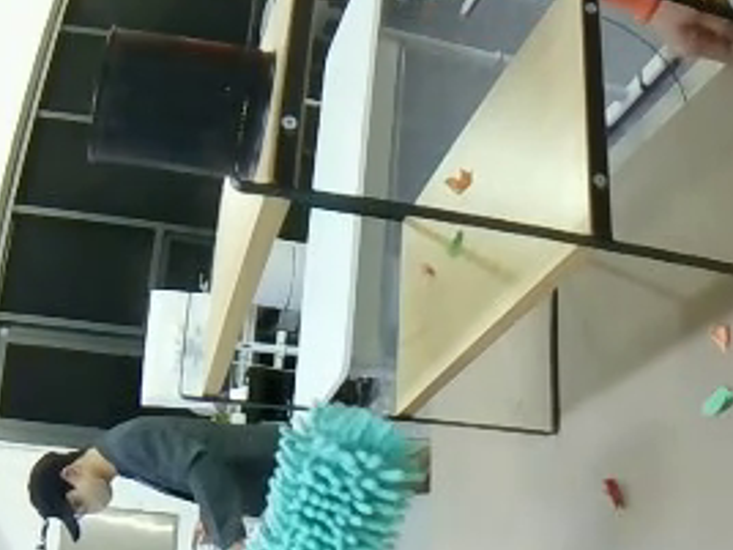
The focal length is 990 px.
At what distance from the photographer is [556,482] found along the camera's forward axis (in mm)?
912

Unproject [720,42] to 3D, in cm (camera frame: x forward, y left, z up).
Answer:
(72.4, -26.8, 18.9)

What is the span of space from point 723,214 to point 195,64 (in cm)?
39.5

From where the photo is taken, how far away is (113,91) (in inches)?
21.82

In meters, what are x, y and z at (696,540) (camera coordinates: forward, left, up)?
(0.665, -0.236, -0.191)

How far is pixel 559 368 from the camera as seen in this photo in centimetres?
95.1

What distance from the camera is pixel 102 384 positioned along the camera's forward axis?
220.27 inches

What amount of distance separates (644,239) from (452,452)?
50.1 centimetres

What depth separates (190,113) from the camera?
1.837 ft

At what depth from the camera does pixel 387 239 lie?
2.13 meters

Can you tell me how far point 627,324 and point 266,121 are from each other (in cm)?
40.6

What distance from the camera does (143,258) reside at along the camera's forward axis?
18.810 ft

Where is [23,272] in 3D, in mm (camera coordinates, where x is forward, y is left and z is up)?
(5573, 2018, 64)

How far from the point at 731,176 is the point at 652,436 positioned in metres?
0.22

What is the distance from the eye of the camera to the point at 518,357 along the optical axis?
106.3cm

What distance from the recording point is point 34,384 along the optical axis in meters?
5.51

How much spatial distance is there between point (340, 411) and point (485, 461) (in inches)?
17.03
